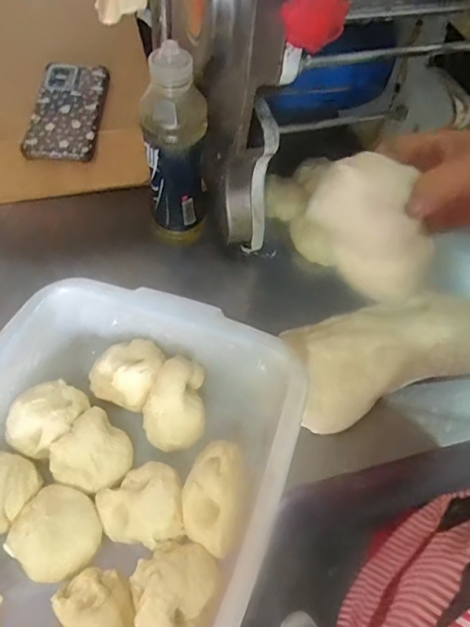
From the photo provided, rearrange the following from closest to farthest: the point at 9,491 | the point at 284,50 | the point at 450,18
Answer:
1. the point at 284,50
2. the point at 9,491
3. the point at 450,18

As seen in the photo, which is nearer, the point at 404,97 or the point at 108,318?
the point at 108,318

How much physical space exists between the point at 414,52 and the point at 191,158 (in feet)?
0.764

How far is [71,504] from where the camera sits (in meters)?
0.405

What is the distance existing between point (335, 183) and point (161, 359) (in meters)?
0.248

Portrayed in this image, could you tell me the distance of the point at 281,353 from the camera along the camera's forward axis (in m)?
0.403

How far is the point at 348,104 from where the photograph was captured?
0.602m

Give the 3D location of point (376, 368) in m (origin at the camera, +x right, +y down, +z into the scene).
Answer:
(0.139, 0.054, 0.474)

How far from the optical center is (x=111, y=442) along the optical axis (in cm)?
42.7

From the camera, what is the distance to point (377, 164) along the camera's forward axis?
294mm

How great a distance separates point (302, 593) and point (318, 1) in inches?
45.66

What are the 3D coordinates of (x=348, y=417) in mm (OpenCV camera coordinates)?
(111, 102, 470)

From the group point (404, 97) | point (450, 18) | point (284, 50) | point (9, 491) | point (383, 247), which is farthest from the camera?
point (404, 97)

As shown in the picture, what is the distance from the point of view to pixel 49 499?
0.400 metres

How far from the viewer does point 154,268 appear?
60.5 cm

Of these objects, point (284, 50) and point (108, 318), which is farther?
point (108, 318)

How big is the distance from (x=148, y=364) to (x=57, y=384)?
0.090 metres

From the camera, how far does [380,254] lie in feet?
1.056

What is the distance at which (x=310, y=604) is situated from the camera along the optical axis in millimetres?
1101

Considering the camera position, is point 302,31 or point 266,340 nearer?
point 302,31

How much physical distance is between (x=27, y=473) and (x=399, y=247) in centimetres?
35.4

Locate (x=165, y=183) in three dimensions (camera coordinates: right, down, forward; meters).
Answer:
(-0.077, -0.144, 0.534)

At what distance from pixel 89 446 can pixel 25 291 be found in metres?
0.245
